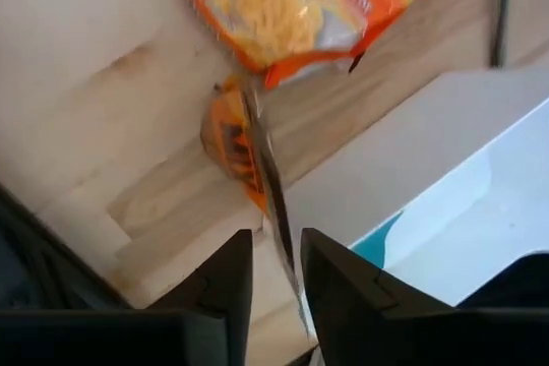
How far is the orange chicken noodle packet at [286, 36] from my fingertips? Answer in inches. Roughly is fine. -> 4 inches
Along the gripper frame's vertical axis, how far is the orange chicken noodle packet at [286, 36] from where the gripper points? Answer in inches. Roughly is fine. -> 3 inches up
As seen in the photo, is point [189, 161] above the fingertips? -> yes
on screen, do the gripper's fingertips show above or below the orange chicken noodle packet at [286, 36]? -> below
